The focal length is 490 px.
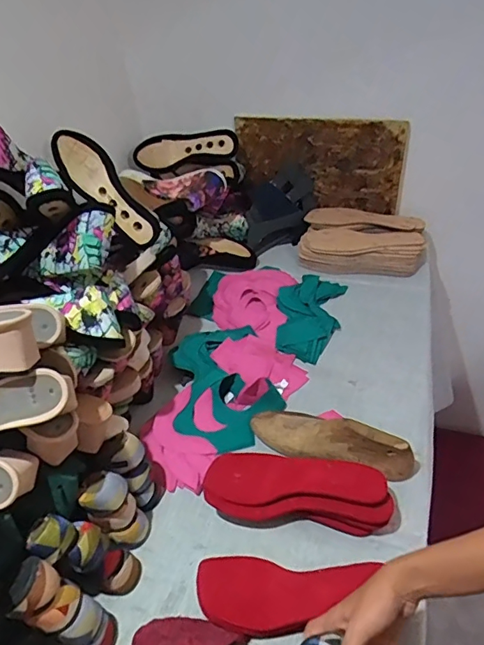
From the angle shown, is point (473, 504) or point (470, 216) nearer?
point (470, 216)

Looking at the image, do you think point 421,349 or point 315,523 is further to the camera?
point 421,349

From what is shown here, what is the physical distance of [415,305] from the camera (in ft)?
3.15

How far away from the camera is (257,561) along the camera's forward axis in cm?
61.3

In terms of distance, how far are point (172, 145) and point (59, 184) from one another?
1.645ft

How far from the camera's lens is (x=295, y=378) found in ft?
2.82

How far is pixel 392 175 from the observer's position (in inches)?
41.53

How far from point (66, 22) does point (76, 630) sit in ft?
3.65

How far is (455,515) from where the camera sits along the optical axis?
1350 mm

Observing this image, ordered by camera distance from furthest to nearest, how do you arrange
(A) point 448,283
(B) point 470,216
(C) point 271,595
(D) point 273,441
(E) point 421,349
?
(A) point 448,283
(B) point 470,216
(E) point 421,349
(D) point 273,441
(C) point 271,595

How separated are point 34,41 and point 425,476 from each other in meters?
1.17

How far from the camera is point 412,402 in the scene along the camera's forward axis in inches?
31.25

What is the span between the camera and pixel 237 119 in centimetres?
106.6

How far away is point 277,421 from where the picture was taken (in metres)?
0.77

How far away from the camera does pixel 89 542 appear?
0.58 m

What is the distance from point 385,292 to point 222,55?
1.859 feet

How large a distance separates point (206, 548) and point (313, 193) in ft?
2.58

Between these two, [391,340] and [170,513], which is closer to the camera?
[170,513]

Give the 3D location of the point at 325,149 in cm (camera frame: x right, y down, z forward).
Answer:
(17.8, -36.8, 104.6)

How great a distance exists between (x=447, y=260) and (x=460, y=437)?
68.4 cm

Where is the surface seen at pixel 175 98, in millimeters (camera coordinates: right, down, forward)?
(-147, -499, 1094)

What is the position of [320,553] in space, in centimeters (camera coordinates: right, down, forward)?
(10.1, 29.6, 63.1)

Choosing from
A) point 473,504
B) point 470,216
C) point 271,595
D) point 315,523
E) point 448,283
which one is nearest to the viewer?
point 271,595
